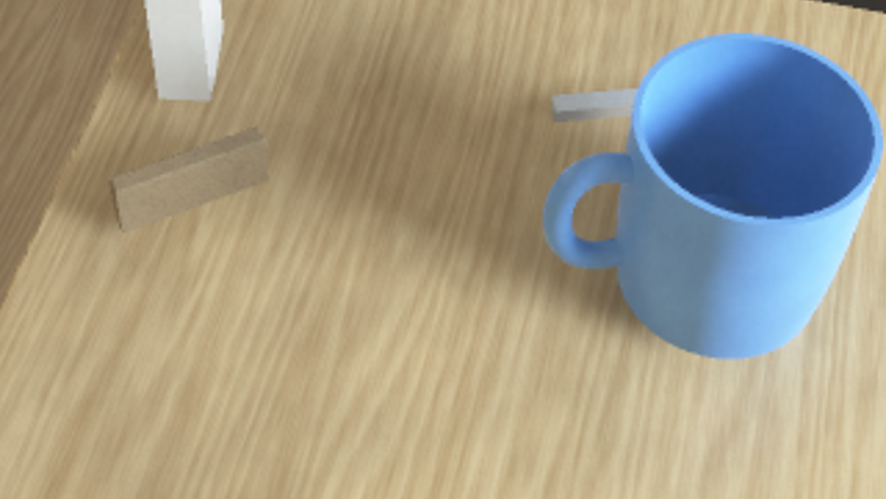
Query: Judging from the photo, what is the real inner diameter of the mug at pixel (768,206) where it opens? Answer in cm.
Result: 7.6cm
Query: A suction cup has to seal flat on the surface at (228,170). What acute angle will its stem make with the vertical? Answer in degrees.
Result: 89°
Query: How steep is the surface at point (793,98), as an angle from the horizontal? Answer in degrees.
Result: 89°
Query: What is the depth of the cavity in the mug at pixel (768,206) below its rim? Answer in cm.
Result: 8.3cm
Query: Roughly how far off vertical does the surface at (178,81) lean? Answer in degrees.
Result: 0°
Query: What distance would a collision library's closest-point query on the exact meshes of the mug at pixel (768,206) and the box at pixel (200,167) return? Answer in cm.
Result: 11.1cm
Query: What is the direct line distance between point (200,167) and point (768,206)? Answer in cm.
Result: 21.1cm
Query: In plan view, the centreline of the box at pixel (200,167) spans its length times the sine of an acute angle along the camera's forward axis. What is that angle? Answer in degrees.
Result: 27°
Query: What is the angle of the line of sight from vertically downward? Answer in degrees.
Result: 35°
